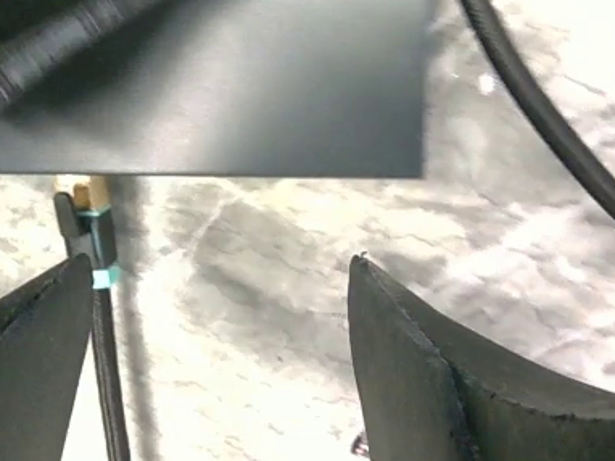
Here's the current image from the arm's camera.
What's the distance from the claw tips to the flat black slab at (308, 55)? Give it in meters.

0.055

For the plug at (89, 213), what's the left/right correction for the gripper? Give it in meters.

0.033 to the left

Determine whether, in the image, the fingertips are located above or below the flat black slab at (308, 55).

below

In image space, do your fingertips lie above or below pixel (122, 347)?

above

